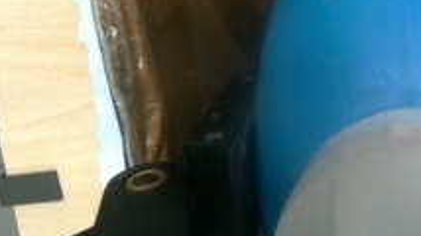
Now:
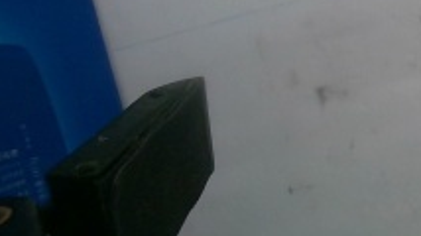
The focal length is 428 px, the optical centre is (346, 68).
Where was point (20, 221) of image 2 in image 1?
on the gripper
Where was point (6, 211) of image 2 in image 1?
on the gripper
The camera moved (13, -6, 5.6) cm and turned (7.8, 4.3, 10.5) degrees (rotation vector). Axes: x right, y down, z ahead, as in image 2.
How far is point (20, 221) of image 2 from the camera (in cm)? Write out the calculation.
Same point in image 1: it moves with the camera, so can't triangulate
Depth ≈ 5.8 cm
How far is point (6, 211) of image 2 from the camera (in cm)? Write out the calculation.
Same point in image 1: it moves with the camera, so can't triangulate
Depth ≈ 5.9 cm
